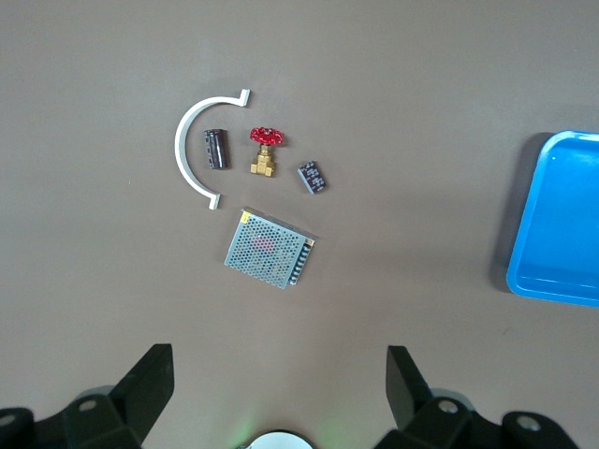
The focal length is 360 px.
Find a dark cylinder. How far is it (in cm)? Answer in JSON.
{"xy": [215, 149], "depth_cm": 57.4}
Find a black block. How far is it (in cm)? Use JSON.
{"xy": [313, 177], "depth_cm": 57.2}
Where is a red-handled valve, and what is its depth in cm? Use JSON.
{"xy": [266, 151], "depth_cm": 57.1}
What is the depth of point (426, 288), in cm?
62.6
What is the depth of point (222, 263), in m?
0.644
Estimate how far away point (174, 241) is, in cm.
64.2
